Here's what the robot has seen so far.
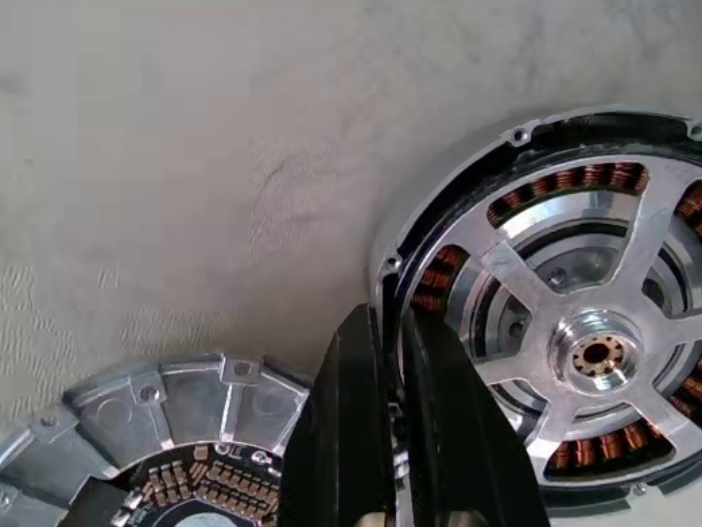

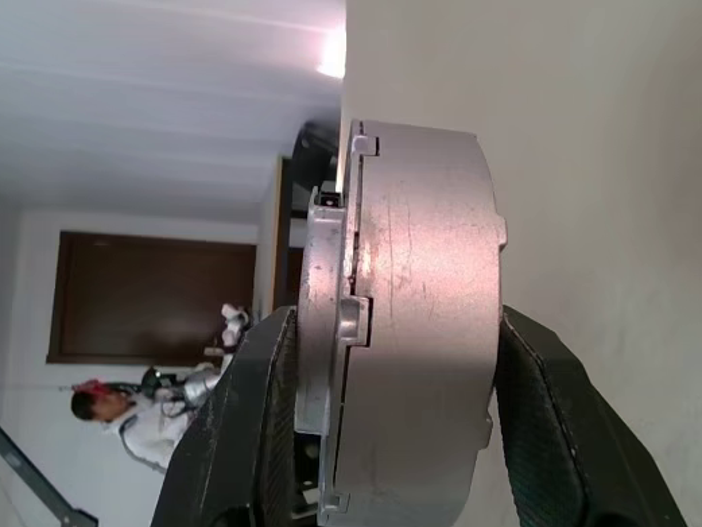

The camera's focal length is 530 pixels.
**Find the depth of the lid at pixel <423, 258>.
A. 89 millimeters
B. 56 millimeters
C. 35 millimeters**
A

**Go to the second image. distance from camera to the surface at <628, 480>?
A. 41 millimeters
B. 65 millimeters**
B

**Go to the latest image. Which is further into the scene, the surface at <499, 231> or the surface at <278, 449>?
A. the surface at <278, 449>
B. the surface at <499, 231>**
B

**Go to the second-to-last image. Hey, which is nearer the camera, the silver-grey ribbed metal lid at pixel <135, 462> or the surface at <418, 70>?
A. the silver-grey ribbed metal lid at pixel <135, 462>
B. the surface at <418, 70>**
A

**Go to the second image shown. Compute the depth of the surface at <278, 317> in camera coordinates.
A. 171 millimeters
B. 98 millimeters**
B

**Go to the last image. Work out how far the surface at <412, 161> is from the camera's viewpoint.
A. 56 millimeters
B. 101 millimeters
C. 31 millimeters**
B

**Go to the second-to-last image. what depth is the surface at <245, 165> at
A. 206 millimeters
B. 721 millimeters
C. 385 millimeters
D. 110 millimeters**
D

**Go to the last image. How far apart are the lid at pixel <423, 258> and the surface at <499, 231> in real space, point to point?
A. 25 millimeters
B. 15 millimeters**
B

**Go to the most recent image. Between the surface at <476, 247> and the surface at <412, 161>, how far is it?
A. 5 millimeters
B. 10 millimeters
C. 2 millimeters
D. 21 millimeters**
D

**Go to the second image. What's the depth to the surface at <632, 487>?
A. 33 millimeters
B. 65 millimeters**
B

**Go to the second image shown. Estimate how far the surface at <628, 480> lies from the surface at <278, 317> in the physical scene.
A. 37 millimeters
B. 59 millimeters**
B

